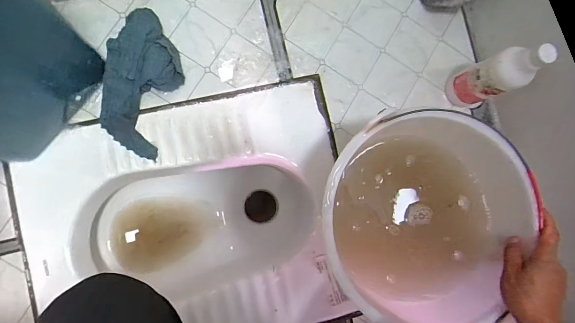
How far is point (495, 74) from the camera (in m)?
0.519
